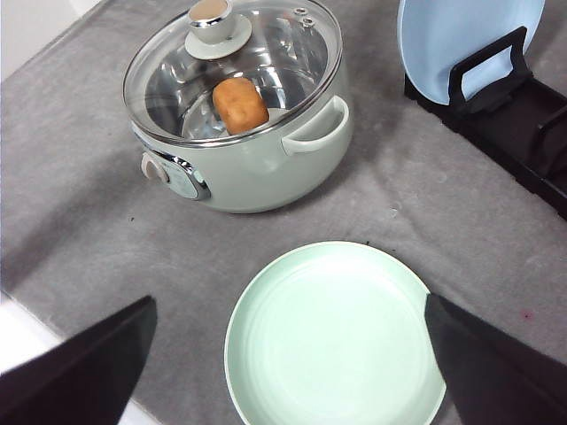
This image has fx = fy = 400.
### How do the spot at pixel (x=140, y=327) and the spot at pixel (x=203, y=328) compare, which is closer to the camera?
a) the spot at pixel (x=203, y=328) b) the spot at pixel (x=140, y=327)
b) the spot at pixel (x=140, y=327)

### How do the spot at pixel (x=19, y=127) and the spot at pixel (x=430, y=172) compare, which is closer to the camera?
a) the spot at pixel (x=19, y=127) b) the spot at pixel (x=430, y=172)
b) the spot at pixel (x=430, y=172)

### How do the spot at pixel (x=340, y=85) and the spot at pixel (x=384, y=64) compare, which is closer to the camera?
a) the spot at pixel (x=384, y=64) b) the spot at pixel (x=340, y=85)
b) the spot at pixel (x=340, y=85)

### How far is the spot at pixel (x=384, y=64) located from the spot at pixel (x=460, y=300)?
a) 35 centimeters b) 23 centimeters
a) 35 centimeters

### If I'm looking through this camera, how far away is the spot at pixel (x=460, y=300)?
a) 78 centimeters b) 54 centimeters c) 27 centimeters d) 38 centimeters
d) 38 centimeters

### Distance of the spot at pixel (x=203, y=328) relative to the spot at pixel (x=340, y=85)?
a) 40 centimeters b) 56 centimeters c) 28 centimeters
c) 28 centimeters

### Please estimate how far the spot at pixel (x=140, y=327) lies from the spot at pixel (x=430, y=172).
a) 41 centimeters b) 89 centimeters
a) 41 centimeters

